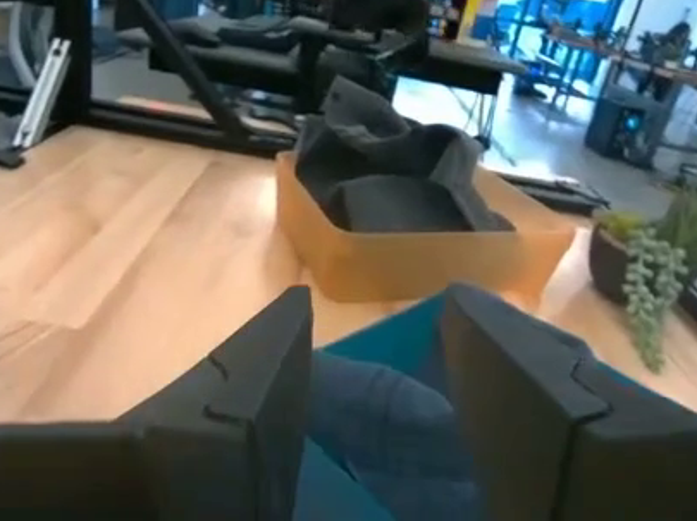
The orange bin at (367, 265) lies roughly 13.1 inches from the fingertips.
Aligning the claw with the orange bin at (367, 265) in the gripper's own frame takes 0.6 inches to the right and 5.4 inches down.
